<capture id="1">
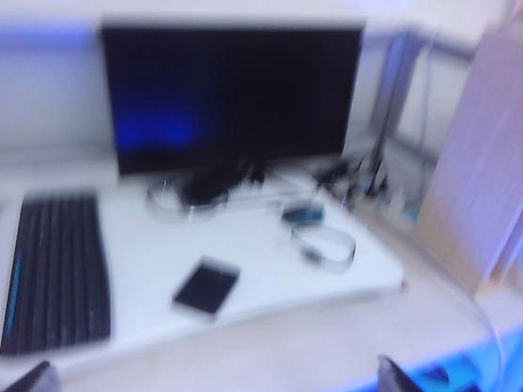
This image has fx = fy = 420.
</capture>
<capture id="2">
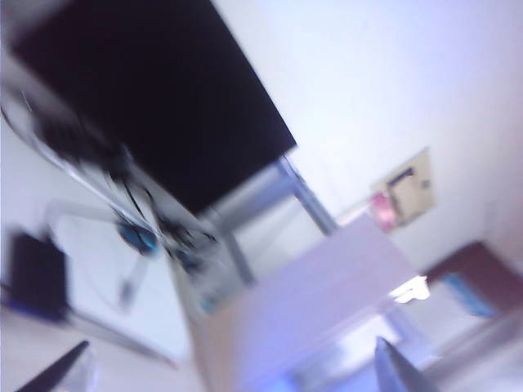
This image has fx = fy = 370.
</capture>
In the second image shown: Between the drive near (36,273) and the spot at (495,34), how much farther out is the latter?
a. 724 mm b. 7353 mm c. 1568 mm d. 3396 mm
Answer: a.
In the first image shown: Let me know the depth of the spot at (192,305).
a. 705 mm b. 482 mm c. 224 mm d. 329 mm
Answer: a.
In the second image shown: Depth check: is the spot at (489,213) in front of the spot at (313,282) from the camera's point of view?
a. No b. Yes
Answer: a.
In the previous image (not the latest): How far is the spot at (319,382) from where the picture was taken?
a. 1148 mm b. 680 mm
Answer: b.
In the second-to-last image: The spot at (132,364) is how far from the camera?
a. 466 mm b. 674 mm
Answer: b.
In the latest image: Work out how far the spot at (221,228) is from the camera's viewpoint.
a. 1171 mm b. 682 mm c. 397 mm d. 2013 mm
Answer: a.
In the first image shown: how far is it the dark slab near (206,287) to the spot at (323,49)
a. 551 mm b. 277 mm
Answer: a.
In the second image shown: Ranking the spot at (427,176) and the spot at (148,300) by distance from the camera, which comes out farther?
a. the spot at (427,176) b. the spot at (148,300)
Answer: a.
